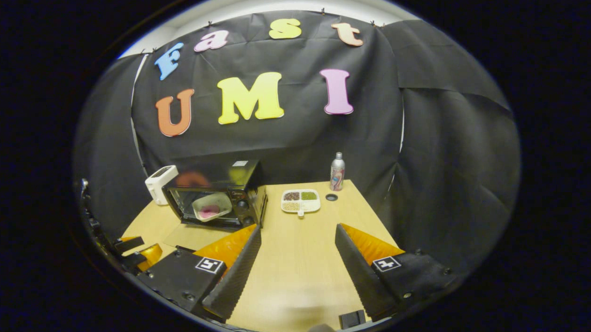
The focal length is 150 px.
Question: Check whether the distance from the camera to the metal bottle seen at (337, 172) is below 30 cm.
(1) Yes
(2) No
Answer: 2

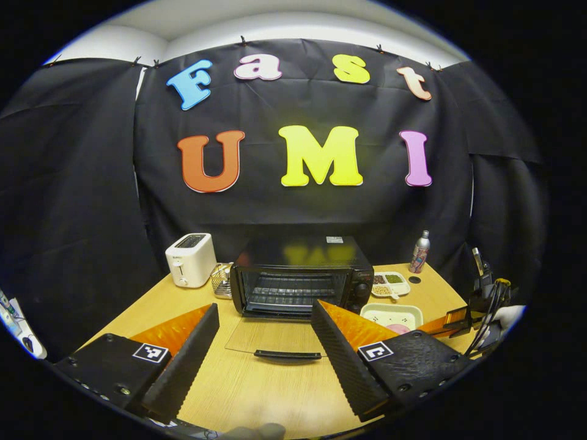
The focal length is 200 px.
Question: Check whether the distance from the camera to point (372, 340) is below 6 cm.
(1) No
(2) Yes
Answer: 1

